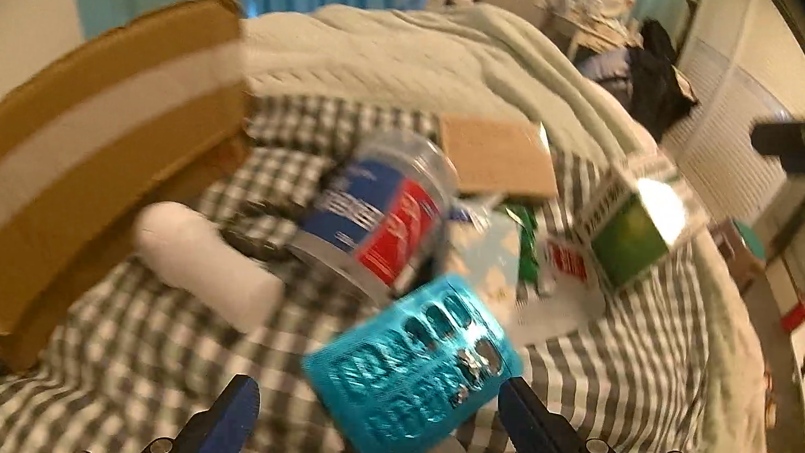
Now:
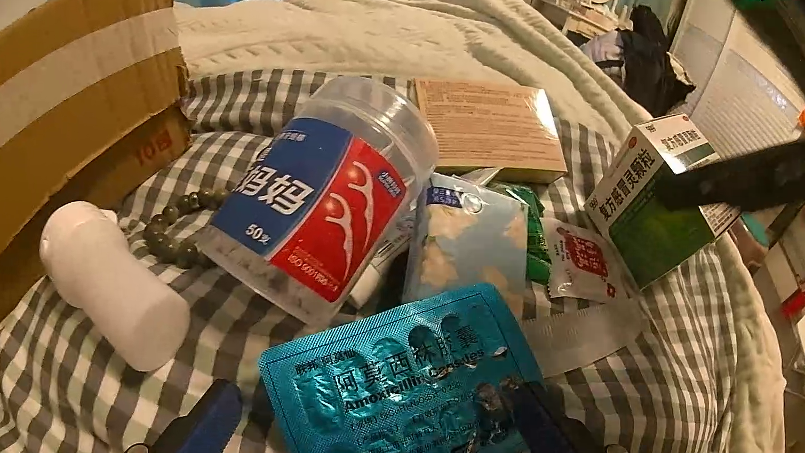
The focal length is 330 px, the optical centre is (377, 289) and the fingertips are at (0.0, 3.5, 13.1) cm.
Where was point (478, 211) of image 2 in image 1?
[485, 229]
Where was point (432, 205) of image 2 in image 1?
[452, 221]
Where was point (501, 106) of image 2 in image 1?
[507, 141]
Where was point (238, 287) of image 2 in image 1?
[310, 277]
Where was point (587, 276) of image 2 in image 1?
[569, 279]
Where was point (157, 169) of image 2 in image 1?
[219, 177]
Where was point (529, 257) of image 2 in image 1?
[521, 263]
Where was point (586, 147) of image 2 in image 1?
[577, 173]
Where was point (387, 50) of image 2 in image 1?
[411, 81]
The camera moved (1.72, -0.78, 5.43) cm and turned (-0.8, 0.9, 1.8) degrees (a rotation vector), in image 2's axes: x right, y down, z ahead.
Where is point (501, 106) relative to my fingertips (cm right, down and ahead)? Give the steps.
Same point in image 1: (507, 141)
Lens distortion: too large to triangulate
Estimated depth ≈ 18.8 cm
Right of the camera ≈ 8.4 cm
Down from the camera ≈ -12.5 cm
Offset = (right, down, depth) − fingertips = (8.4, -12.5, 18.8) − (0.0, 3.5, 13.1) = (8.4, -16.0, 5.7) cm
If I closed now, would that point be between the fingertips? no
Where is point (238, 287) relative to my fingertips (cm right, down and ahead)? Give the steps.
Same point in image 1: (310, 277)
Lens distortion: too large to triangulate
Estimated depth ≈ 13.5 cm
Right of the camera ≈ -6.1 cm
Down from the camera ≈ -0.1 cm
Offset = (right, down, depth) − fingertips = (-6.1, -0.1, 13.5) − (0.0, 3.5, 13.1) = (-6.1, -3.6, 0.4) cm
If I closed now, would that point be between the fingertips? no
